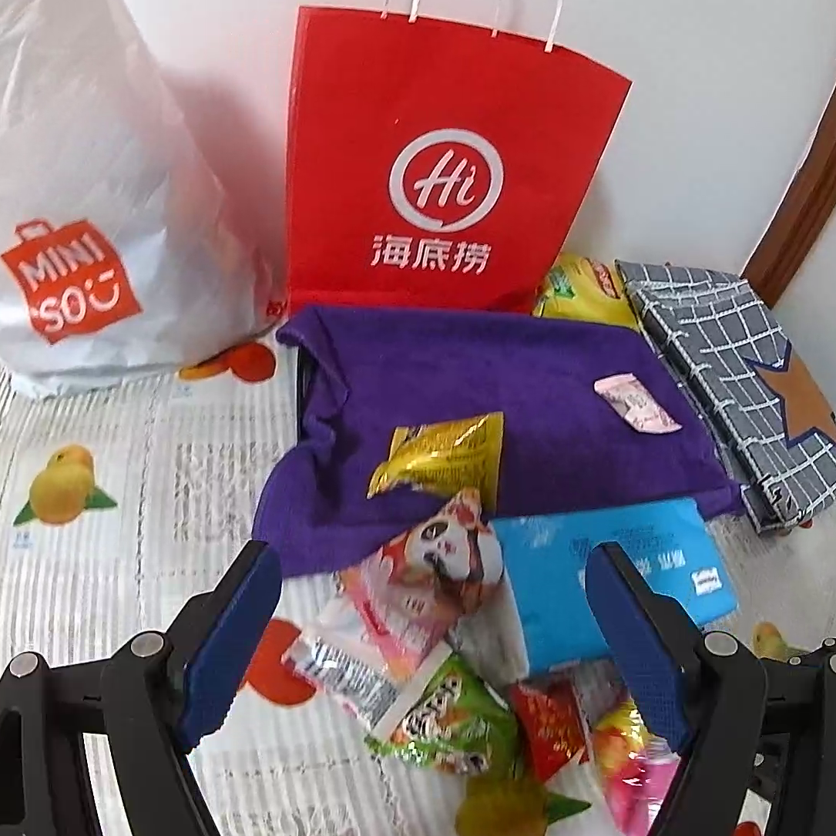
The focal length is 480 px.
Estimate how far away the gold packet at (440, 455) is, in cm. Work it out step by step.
Real size ≈ 6.9 cm
Edge pixels: (389, 449), (500, 462)
Apparent size = √((500 - 389)² + (462 - 449)²) = 112 px
Depth = focal length · real size / apparent size = 480 · 6.9 / 112 = 29.6 cm
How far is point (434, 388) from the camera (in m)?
0.382
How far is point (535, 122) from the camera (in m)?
0.281
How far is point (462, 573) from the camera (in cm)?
21.7
